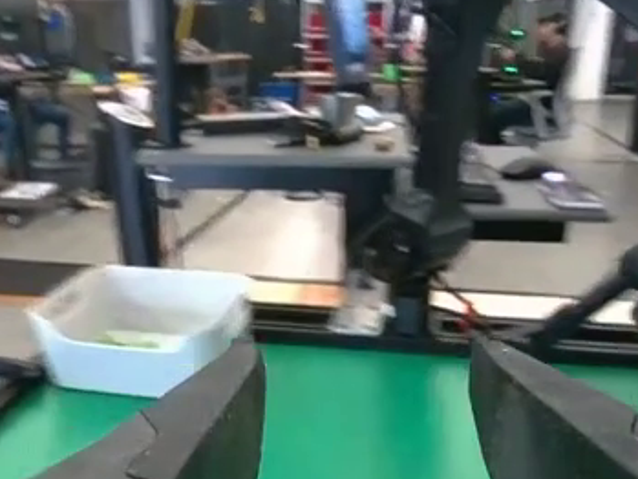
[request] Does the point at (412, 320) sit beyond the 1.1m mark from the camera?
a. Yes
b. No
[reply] b
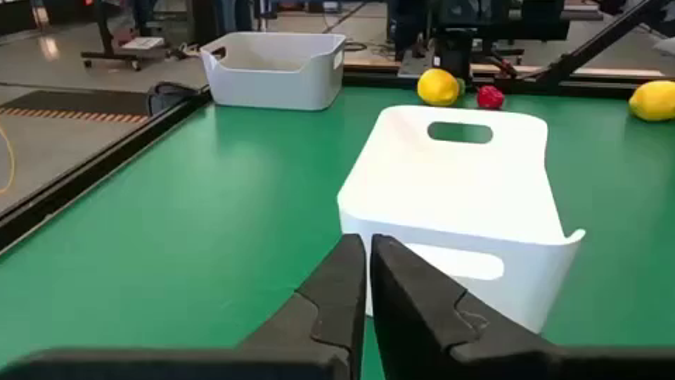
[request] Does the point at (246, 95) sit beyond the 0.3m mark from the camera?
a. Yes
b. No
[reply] a
